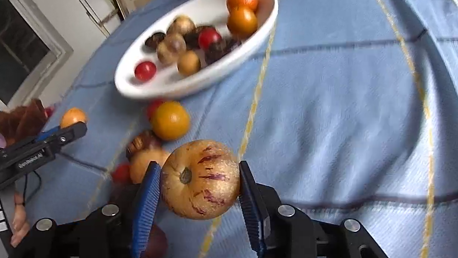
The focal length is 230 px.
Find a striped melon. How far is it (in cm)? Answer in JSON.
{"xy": [199, 178], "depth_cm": 10.5}
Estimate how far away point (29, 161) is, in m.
0.163
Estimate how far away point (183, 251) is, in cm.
14.4
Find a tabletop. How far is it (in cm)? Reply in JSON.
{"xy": [346, 98], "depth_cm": 16.1}
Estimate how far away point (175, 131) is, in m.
0.209
